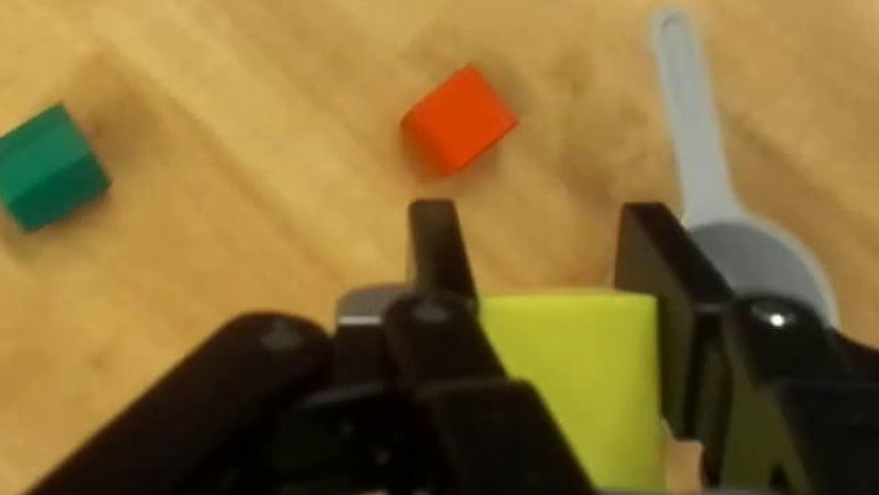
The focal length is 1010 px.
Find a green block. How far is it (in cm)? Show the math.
Pixel: (39, 165)
Opposite edges: (16, 127), (69, 213)
Size in the image = √((69 - 16)² + (213 - 127)²) = 101 px
Real size ≈ 3.9 cm
Depth = focal length × real size / size in the image = 1010 × 3.9 / 101 = 39.0 cm
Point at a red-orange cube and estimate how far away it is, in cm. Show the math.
Pixel: (456, 120)
Opposite edges: (420, 153), (495, 91)
Size in the image = √((495 - 420)² + (153 - 91)²) = 97 px
Real size ≈ 4.0 cm
Depth = focal length × real size / size in the image = 1010 × 4.0 / 97 = 41.6 cm
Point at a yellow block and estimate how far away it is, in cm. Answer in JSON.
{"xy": [574, 338], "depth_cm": 14.5}
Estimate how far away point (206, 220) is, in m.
0.428
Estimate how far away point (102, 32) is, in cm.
43.3
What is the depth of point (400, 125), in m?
0.443
